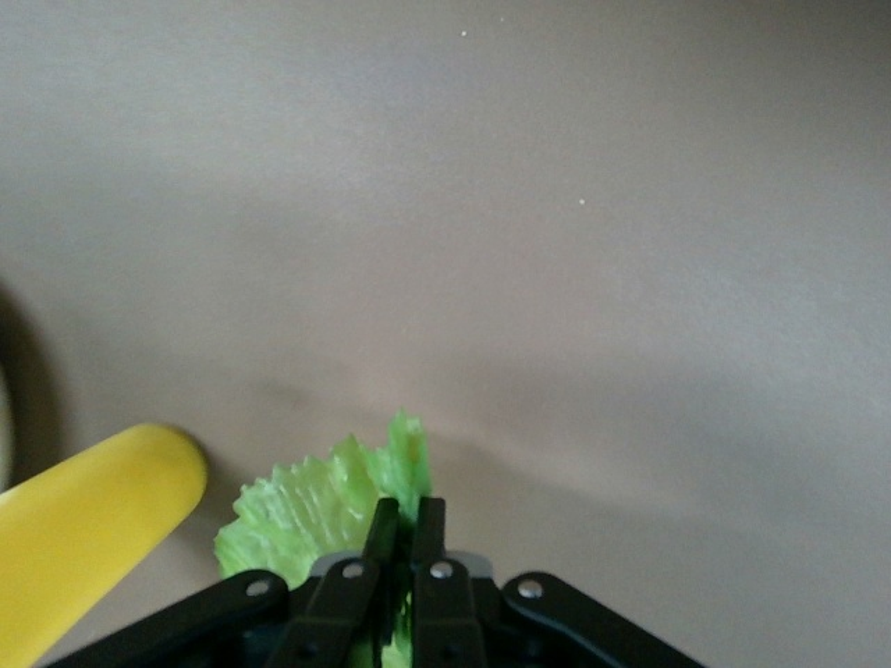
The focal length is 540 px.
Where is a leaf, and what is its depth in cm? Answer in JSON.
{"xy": [322, 505], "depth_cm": 16.7}
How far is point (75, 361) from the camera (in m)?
0.233
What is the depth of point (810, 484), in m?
0.230
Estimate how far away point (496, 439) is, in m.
0.231
